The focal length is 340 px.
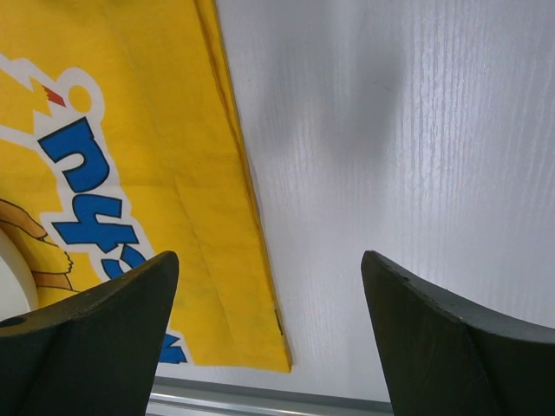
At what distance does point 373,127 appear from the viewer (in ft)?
0.58

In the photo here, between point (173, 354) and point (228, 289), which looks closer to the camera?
point (228, 289)

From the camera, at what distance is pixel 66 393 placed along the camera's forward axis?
6.9cm

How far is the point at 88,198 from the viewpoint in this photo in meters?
0.24

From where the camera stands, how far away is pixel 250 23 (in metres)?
0.17

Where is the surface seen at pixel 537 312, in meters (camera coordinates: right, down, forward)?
(0.164, 0.064, 0.212)

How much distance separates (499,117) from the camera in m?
0.16

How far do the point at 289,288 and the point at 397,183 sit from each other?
0.353 ft

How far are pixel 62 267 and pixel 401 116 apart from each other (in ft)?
0.93

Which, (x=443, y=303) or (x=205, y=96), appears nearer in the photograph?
(x=443, y=303)

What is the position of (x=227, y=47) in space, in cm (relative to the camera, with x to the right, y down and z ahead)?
(-2.5, -8.3, 17.2)

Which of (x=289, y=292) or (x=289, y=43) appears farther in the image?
(x=289, y=292)

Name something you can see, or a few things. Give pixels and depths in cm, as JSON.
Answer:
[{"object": "white worktop", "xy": [364, 95], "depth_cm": 17.1}]

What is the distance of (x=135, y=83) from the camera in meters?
0.19

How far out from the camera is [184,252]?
0.804ft

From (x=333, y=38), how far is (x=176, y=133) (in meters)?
0.10

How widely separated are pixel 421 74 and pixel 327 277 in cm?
13.6

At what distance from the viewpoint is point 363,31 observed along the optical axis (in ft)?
0.52
